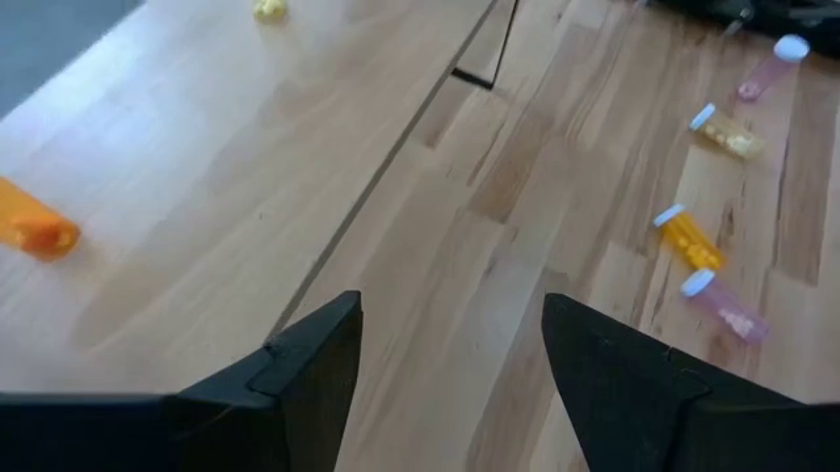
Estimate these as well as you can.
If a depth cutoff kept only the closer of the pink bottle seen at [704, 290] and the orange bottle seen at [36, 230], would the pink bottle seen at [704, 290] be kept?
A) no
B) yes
A) no
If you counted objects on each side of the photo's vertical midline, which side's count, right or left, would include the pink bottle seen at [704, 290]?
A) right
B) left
A) right
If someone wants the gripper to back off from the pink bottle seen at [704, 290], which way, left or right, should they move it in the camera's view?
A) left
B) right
A) left
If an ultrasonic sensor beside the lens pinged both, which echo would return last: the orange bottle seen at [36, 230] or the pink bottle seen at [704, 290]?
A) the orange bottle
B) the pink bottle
B) the pink bottle
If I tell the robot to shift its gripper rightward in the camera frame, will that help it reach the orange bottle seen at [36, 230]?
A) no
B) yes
A) no
